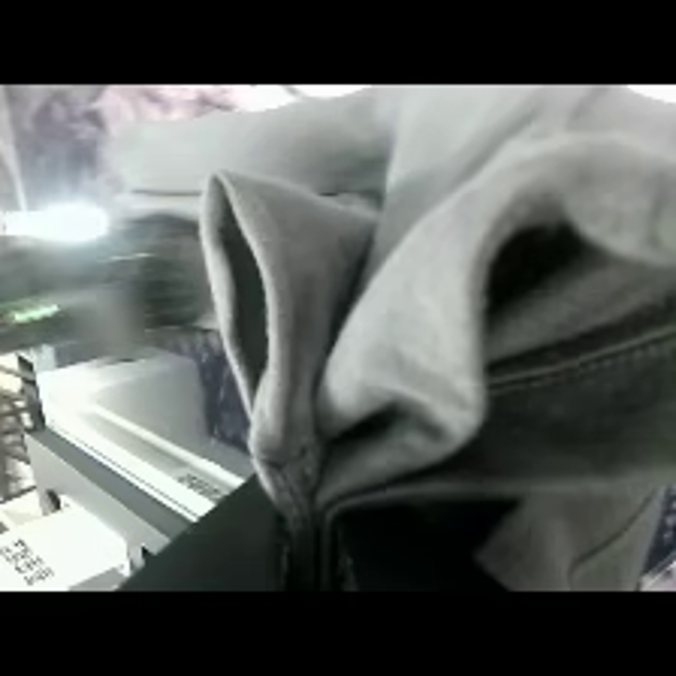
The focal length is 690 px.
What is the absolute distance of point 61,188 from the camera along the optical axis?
83.1cm

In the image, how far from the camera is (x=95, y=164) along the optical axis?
2.443 ft
